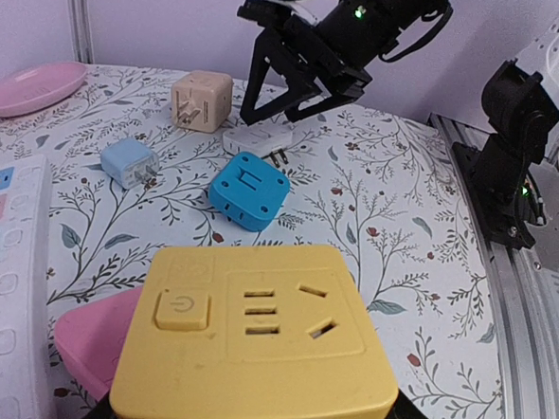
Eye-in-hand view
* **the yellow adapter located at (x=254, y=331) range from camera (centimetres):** 7
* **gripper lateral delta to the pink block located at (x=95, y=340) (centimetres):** left by 7
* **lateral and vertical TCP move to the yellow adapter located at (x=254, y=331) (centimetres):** right by 0, up by 3
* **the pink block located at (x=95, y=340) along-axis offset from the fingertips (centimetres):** 2
